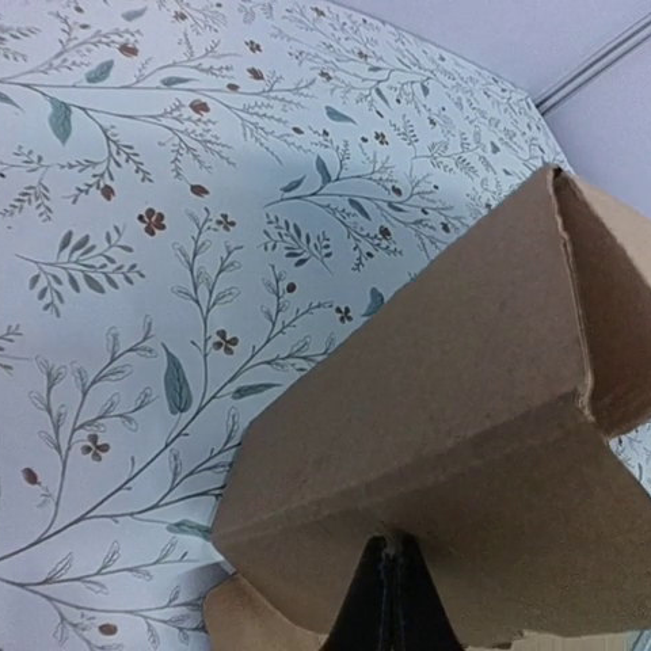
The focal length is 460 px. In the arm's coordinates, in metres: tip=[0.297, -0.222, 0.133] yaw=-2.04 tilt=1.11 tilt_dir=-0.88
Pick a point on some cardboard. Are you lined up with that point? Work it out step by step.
Cardboard: at (456, 426)
Where the gripper would land if lowered vertically: (298, 556)
Offset right in the picture ~ -0.008 m, after correcting for the viewing angle (in raw pixels, the point is right of the landing spot)
Offset up in the picture ~ 0.023 m
Picture right, in the arm's axes = (cos(yaw), sin(yaw)) = (cos(-2.04), sin(-2.04)) = (-0.452, -0.892)
Picture up, in the arm's axes = (-sin(yaw), cos(yaw)) = (0.892, -0.452)
Move = offset right * picture right + offset up * picture up = -0.008 * (-0.452, -0.892) + 0.023 * (0.892, -0.452) = (0.024, -0.003) m
Goal = tip + move = (0.297, -0.222) + (0.024, -0.003) = (0.321, -0.225) m
Length of the move = sqrt(0.024**2 + (-0.003)**2) = 0.024 m
Lined up (within 0.02 m)? 0.024 >= 0.02, so no
